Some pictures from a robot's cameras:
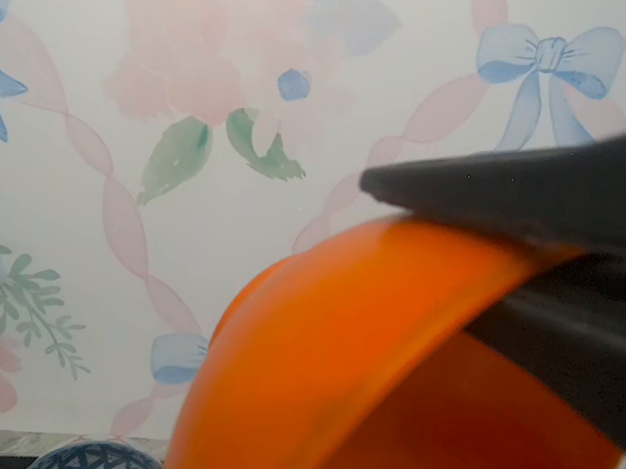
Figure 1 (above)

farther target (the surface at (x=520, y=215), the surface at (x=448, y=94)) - The surface at (x=448, y=94)
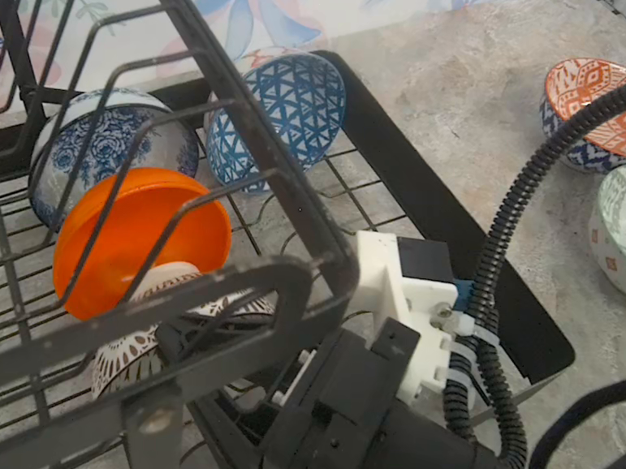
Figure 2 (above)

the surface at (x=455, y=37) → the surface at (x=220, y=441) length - 536 mm
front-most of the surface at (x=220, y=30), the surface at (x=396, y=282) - The surface at (x=396, y=282)
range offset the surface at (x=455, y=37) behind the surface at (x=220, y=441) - 414 mm
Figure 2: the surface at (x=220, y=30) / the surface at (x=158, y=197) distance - 274 mm
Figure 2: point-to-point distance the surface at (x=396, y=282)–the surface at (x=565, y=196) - 321 mm
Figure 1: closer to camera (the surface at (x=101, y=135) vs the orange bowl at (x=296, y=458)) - The orange bowl at (x=296, y=458)
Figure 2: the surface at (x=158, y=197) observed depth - 317 mm
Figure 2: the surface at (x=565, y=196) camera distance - 527 mm
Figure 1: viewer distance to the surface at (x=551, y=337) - 67 mm
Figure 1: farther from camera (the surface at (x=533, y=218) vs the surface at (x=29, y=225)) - The surface at (x=29, y=225)
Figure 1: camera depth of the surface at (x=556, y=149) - 69 mm
